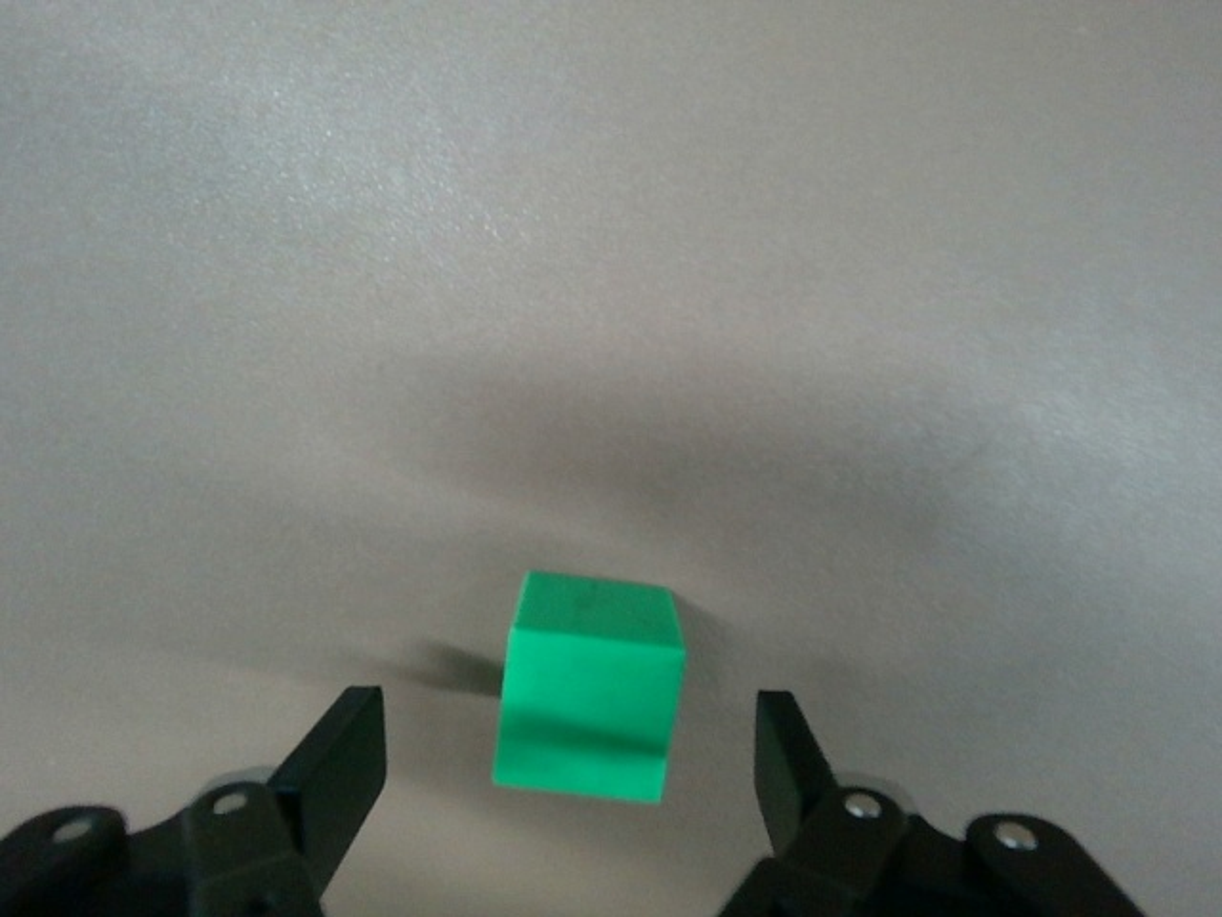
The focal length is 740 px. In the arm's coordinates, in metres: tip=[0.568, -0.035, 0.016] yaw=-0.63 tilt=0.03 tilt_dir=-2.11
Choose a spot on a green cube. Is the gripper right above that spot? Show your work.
Green cube: at (589, 688)
Going straight down, the gripper lands at: (570, 746)
Offset right in the picture ≈ 0.006 m
Offset up in the picture ≈ 0.024 m
Picture right, in the arm's axes = (cos(yaw), sin(yaw)) = (cos(-0.63), sin(-0.63)) = (0.808, -0.589)
Picture up, in the arm's axes = (-sin(yaw), cos(yaw)) = (0.589, 0.808)
Move = offset right · picture right + offset up · picture up = 0.006 · (0.808, -0.589) + 0.024 · (0.589, 0.808) = (0.019, 0.016) m
Target = tip + move = (0.568, -0.035) + (0.019, 0.016) = (0.587, -0.019) m
Distance to move = √(0.019² + 0.016²) = 0.025 m
Lined up (within 0.02 m)? 0.025 ≥ 0.02, so no
